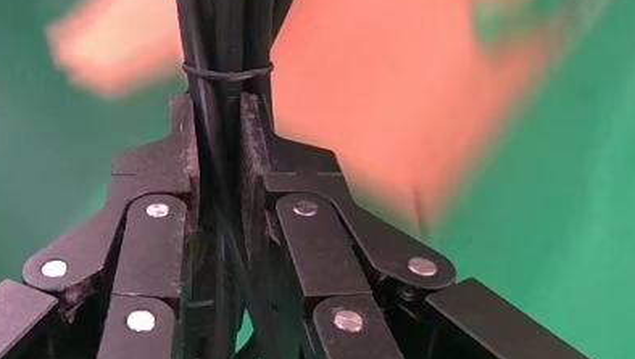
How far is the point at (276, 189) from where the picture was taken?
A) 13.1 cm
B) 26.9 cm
A
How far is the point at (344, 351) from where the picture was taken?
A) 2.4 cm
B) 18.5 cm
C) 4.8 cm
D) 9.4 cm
D
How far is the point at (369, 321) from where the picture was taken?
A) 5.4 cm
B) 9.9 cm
B
